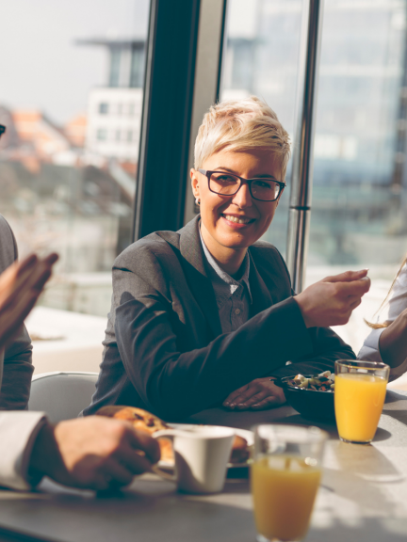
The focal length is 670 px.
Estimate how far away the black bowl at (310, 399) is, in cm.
130.2
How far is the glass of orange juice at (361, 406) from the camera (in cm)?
116.4
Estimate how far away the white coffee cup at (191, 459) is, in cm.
87.9
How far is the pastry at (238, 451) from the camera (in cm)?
97.5
